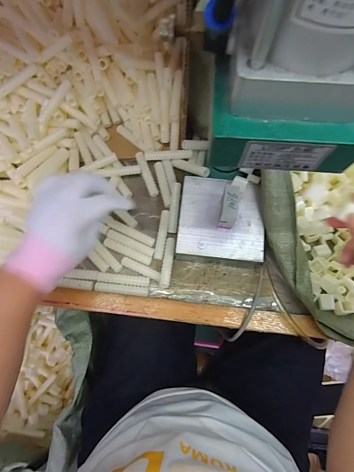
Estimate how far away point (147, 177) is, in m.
0.455
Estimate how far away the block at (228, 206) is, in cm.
37.9
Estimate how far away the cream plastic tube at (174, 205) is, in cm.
43.9
